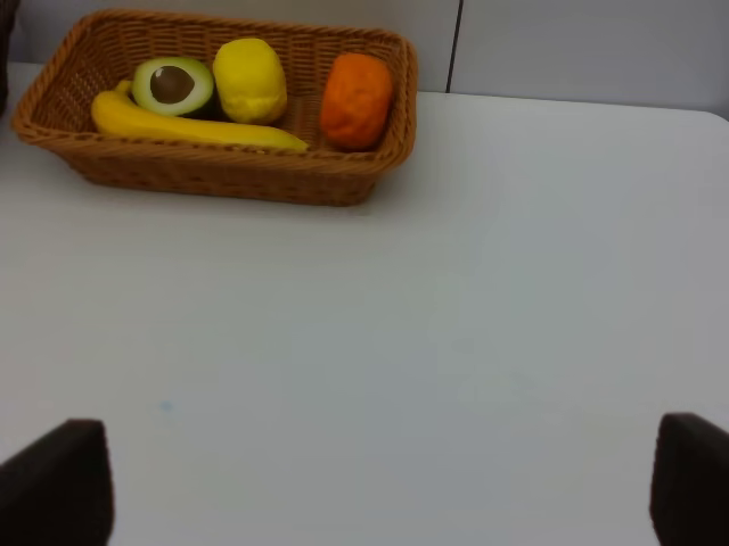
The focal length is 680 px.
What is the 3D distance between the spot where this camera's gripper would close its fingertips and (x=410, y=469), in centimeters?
29.6

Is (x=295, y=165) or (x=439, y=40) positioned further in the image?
(x=439, y=40)

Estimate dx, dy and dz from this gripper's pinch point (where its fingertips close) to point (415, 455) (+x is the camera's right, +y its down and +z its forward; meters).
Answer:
(0.026, 0.076, 0.290)

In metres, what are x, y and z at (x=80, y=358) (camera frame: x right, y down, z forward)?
(-0.183, 0.053, 0.448)

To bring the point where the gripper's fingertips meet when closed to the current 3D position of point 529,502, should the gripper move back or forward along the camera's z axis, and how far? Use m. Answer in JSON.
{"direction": "forward", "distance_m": 0.274}

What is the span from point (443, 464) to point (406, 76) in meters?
0.323

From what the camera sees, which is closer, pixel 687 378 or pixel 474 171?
pixel 687 378

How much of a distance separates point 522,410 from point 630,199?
244mm

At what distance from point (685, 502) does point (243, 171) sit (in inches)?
17.52

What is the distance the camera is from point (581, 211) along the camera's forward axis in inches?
22.41

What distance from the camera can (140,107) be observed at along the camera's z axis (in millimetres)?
567

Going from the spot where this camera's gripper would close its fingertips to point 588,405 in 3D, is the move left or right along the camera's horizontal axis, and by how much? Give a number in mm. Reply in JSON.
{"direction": "right", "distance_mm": 138}

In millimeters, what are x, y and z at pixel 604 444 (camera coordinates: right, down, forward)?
(146, 102, 421)

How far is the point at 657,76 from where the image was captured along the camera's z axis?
2.147 feet

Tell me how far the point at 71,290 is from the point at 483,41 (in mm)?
419

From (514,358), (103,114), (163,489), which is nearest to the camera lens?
(163,489)

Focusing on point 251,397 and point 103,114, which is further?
point 103,114

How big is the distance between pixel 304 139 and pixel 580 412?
0.317 metres

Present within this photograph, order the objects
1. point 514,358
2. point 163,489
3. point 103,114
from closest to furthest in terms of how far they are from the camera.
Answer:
1. point 163,489
2. point 514,358
3. point 103,114

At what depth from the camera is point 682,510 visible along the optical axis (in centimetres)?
10.9

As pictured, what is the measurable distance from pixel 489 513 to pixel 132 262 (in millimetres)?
305

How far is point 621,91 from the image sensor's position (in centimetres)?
66.8

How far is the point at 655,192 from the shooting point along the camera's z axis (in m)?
0.590

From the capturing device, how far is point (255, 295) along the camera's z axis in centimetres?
49.1

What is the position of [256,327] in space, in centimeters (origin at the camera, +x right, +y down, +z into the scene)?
(-7.4, 3.4, 47.1)

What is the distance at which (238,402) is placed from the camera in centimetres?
43.0

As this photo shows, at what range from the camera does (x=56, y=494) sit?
0.100m
